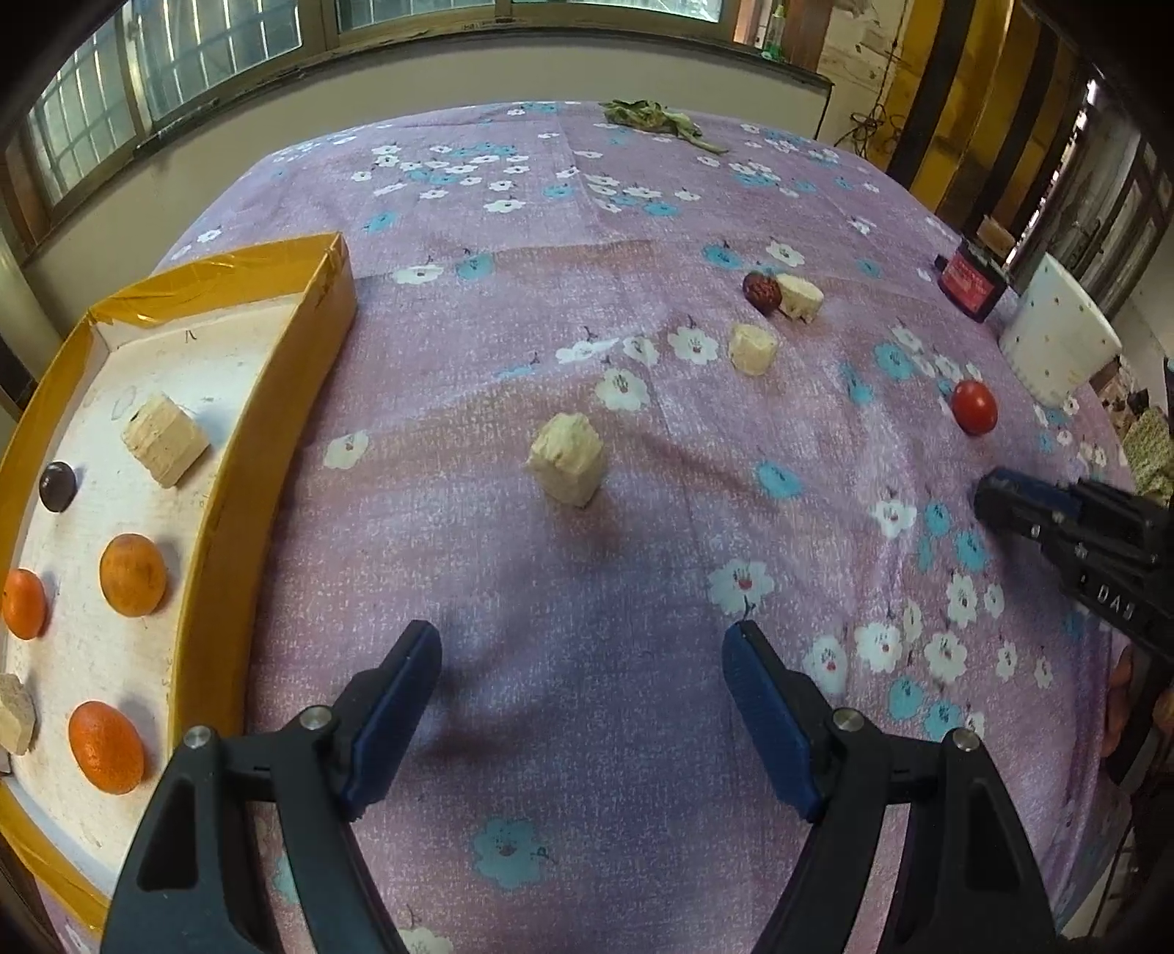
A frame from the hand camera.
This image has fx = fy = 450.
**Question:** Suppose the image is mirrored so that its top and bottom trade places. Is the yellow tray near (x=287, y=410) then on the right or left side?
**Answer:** left

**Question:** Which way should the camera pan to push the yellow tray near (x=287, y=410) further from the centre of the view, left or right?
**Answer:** right

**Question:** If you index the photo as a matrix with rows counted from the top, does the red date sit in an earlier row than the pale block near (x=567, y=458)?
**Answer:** yes

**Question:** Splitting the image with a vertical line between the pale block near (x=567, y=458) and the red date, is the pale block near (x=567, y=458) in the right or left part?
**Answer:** left

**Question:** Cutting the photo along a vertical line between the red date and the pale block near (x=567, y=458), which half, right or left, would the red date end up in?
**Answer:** right

